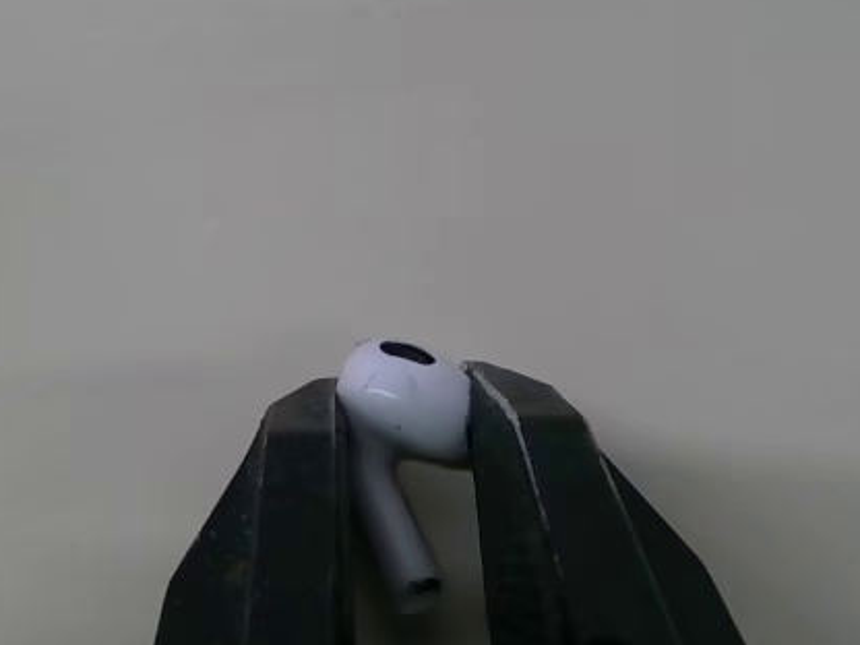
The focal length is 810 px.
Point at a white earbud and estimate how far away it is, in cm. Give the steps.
Location: (404, 422)
Opposite edges: (404, 344), (404, 612)
Size in the image = 612 - 344 = 268 px
Actual size ≈ 3.0 cm
Distance from the camera = focal length · actual size / size in the image = 810 · 3.0 / 268 = 9.1 cm
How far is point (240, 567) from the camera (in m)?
0.066
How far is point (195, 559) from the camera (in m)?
0.067
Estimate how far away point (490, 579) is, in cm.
7.9
